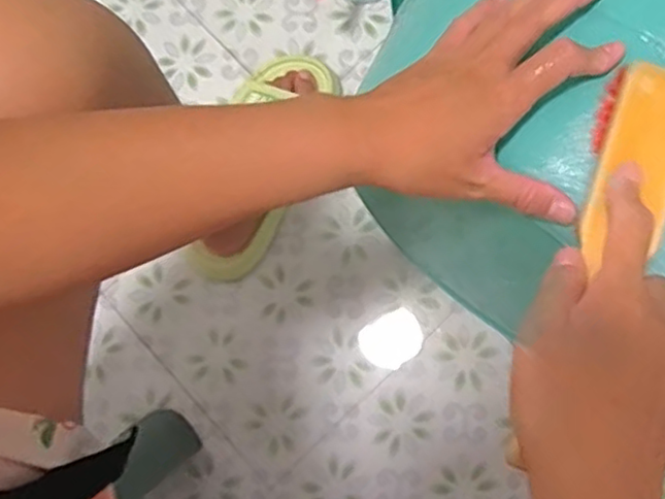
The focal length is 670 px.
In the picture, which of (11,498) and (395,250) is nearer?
(11,498)

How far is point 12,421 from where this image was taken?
1.344ft

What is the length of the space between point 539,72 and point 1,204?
0.247 metres

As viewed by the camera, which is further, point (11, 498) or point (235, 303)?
point (235, 303)

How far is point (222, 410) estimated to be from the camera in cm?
80.6

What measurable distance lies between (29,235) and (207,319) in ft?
1.720

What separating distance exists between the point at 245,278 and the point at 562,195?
529 millimetres

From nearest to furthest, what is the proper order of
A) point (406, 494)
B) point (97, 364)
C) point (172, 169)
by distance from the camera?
point (172, 169), point (406, 494), point (97, 364)

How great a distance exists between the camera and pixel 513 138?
0.357m

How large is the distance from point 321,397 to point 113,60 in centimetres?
50.1

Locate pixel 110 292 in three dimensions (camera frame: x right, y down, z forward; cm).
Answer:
(-24.7, 4.7, 84.0)

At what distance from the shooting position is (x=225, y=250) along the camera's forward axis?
80.3 cm

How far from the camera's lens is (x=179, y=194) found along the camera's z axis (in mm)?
311

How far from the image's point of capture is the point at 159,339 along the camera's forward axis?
0.826 metres

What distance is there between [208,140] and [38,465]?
228mm

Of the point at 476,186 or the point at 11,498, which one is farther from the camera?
the point at 11,498

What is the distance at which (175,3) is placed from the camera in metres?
0.888

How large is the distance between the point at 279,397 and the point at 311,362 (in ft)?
0.172

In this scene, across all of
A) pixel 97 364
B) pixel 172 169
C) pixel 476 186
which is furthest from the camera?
pixel 97 364

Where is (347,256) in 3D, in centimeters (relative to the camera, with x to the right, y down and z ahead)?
(2.2, 0.7, 80.0)

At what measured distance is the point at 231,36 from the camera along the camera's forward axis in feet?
2.862

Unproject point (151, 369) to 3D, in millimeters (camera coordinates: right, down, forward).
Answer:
(-199, 135, 827)

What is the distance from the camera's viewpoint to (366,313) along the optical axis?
781 millimetres
